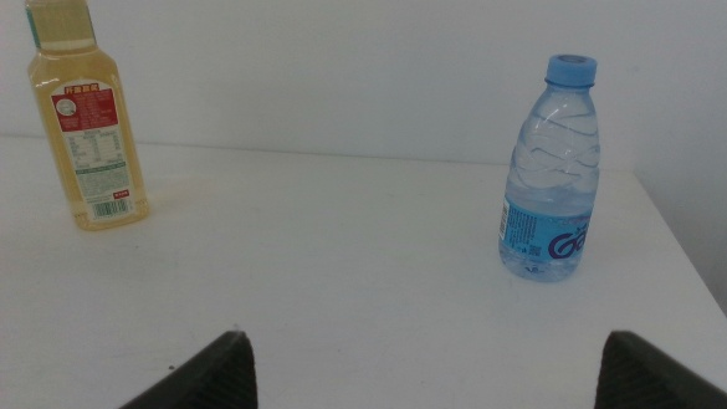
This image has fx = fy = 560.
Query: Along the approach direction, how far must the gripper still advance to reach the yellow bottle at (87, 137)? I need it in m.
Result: 0.331 m
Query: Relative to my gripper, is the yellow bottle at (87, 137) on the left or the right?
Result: left
